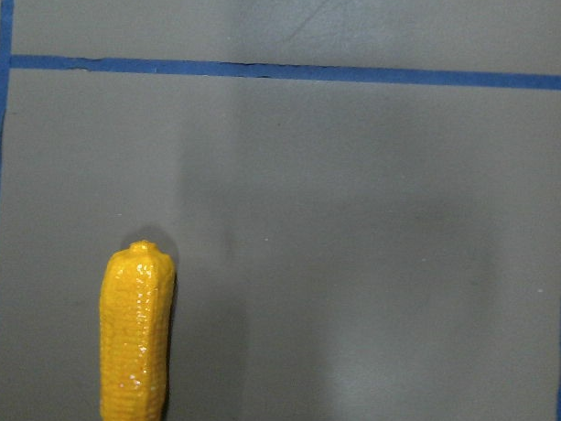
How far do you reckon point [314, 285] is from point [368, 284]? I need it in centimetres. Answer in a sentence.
The distance from point [314, 285] to point [368, 284] is 3.7 cm.
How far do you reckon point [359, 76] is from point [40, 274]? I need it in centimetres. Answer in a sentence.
The distance from point [359, 76] to point [40, 274] is 26.4 cm.
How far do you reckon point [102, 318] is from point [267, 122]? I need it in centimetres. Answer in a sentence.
The distance from point [102, 318] to point [267, 122] is 16.7 cm.
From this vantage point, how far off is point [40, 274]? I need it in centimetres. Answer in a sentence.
In camera coordinates, point [40, 274] has a depth of 30.3 cm.
